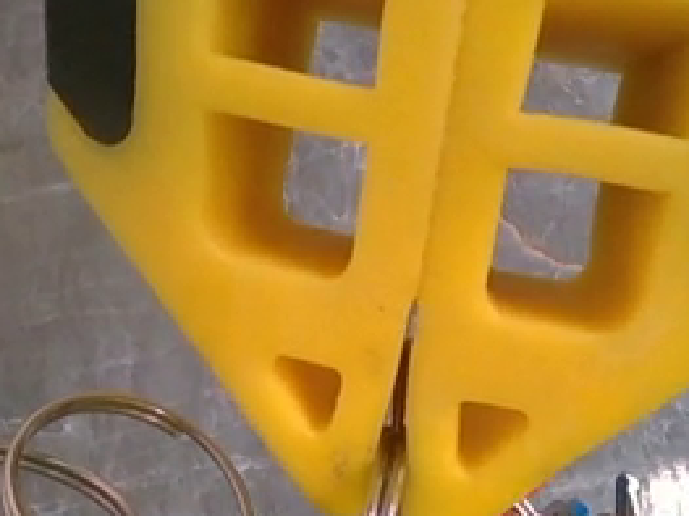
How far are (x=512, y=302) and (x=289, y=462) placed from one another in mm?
21

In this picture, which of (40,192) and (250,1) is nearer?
(250,1)

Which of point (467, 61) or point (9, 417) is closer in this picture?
point (467, 61)

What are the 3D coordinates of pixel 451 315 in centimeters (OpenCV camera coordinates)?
(0.7, 0.4, 6.8)

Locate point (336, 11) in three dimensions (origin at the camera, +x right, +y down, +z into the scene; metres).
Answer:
(-0.001, -0.017, 0.070)

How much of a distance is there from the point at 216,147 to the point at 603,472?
8.89 inches

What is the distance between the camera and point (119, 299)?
0.947 feet

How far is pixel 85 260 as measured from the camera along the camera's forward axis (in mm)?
295

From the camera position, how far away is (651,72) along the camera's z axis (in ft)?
0.223

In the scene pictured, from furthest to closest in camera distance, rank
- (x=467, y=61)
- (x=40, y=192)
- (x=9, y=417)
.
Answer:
1. (x=40, y=192)
2. (x=9, y=417)
3. (x=467, y=61)

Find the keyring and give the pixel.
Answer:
[137,480]

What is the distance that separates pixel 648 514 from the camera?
265 millimetres

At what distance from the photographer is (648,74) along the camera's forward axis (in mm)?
68

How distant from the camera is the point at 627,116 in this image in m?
0.070

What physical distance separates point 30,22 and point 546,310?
31.2 cm

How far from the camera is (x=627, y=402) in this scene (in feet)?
0.224

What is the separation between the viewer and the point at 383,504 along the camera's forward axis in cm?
7.5
